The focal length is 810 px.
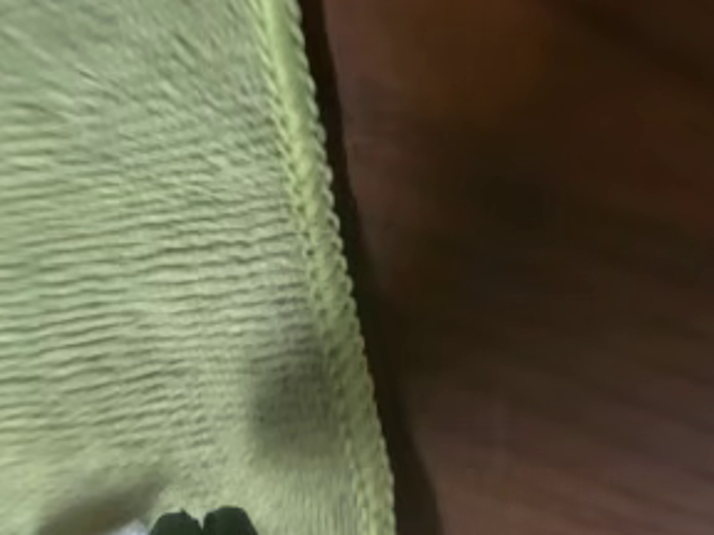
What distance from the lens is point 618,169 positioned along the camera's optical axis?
0.095 meters

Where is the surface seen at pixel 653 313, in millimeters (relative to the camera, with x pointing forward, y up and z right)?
(102, -5, 34)

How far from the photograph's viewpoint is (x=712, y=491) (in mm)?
113

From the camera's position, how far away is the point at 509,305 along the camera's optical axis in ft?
0.335

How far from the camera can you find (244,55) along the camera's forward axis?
89 mm

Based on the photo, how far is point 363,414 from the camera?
0.108 metres

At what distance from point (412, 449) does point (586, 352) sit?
0.083 feet

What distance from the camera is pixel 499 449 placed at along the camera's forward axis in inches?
4.36

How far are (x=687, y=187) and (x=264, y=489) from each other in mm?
64

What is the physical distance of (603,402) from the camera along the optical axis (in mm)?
108

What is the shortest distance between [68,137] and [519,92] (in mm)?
51

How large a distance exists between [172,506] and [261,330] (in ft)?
0.104

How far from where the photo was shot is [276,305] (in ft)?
0.334

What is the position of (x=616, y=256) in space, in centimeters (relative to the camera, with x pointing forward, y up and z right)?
(10.0, 0.1, 2.9)

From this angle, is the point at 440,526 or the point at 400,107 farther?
the point at 440,526

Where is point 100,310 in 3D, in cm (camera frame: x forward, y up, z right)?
(10.2, -0.6, -3.4)

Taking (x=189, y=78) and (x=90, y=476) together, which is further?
(x=90, y=476)

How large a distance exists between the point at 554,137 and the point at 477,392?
1.32 inches

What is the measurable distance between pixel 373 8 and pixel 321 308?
0.036 meters

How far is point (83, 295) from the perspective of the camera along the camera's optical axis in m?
0.101

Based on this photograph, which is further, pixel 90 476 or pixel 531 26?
pixel 90 476
